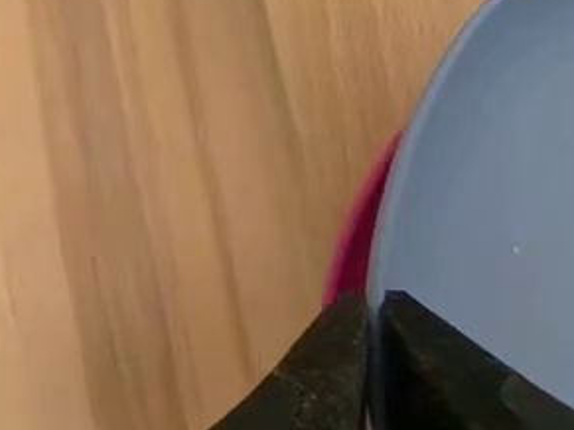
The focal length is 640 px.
Is it more than 30 cm from the camera to pixel x=146, y=56?

No.

Is it more than 20 cm from the camera to pixel x=359, y=352?

No.

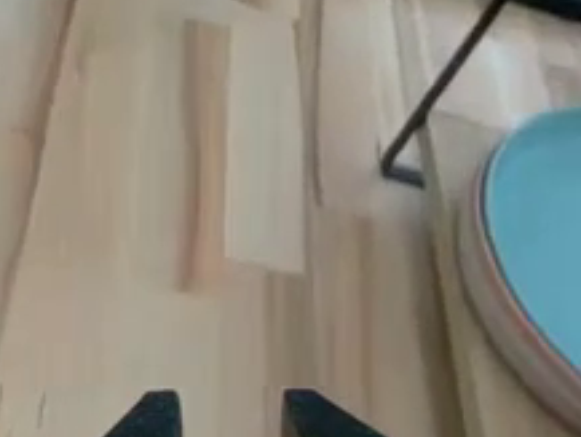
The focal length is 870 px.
Is it more than 70 cm from the camera to pixel x=52, y=247?

No.

Is it more than 100 cm from the camera to pixel x=507, y=100?

No.

